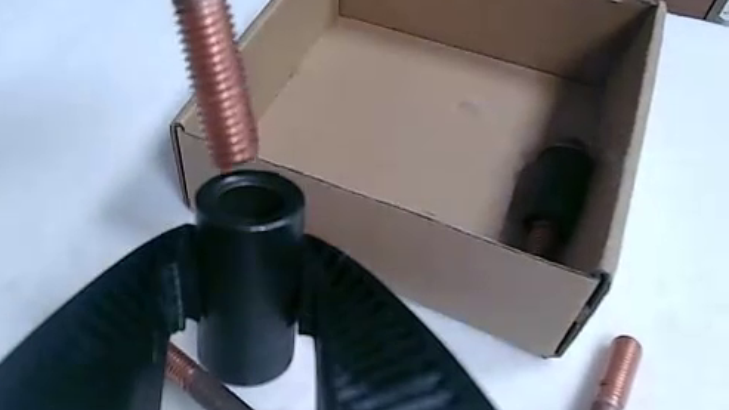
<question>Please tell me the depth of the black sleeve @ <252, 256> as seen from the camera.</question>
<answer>About 11.9 centimeters from the camera.</answer>
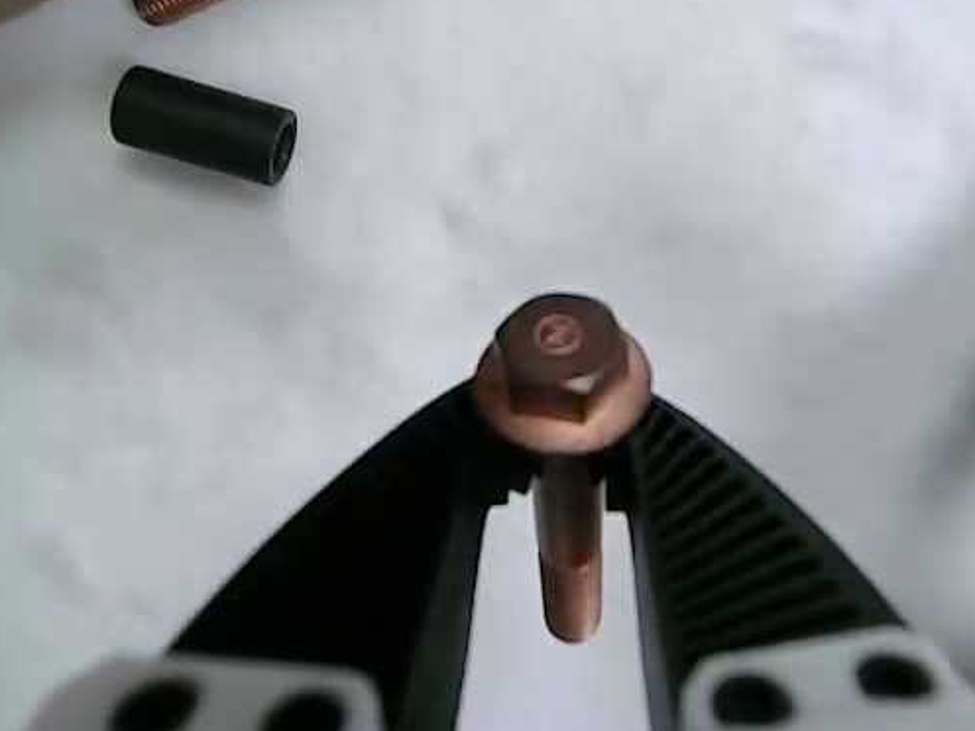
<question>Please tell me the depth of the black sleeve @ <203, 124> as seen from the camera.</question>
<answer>About 19.3 centimeters from the camera.</answer>
